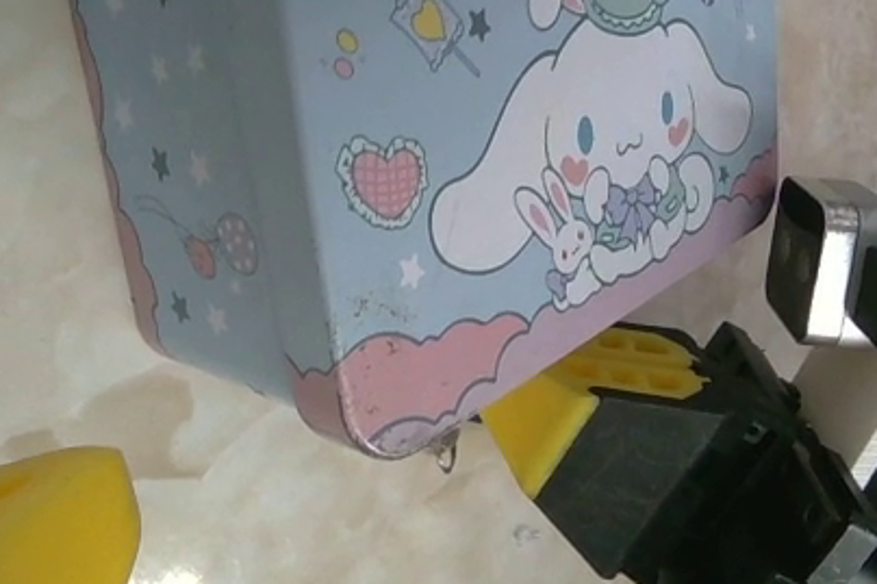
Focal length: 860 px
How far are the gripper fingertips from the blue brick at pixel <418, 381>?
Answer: Not found.
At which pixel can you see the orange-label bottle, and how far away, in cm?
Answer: Not in frame.
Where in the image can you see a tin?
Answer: <433, 27>
